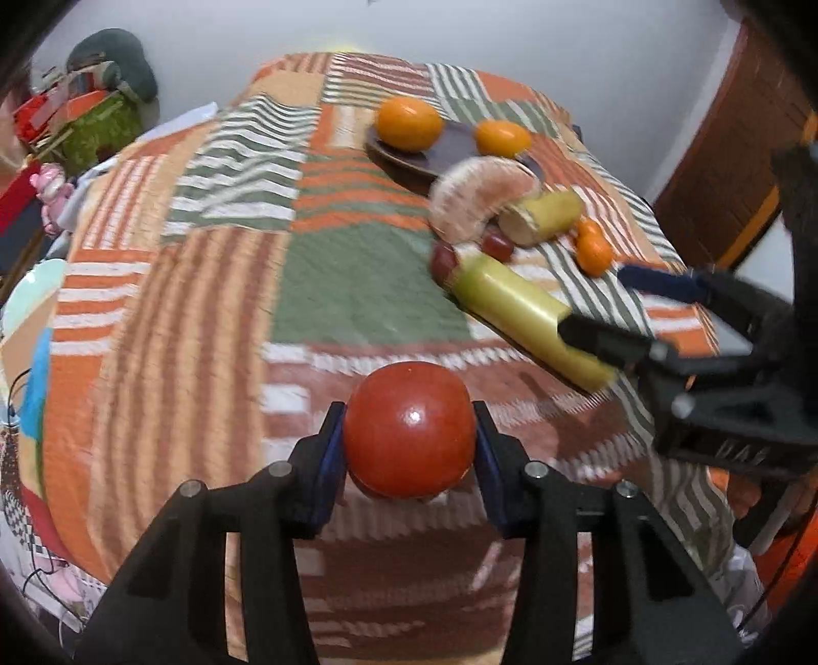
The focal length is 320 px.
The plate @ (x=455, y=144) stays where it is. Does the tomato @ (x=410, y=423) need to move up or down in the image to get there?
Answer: up
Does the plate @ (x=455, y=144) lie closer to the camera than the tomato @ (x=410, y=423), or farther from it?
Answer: farther
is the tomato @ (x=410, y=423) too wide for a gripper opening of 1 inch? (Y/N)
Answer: Y
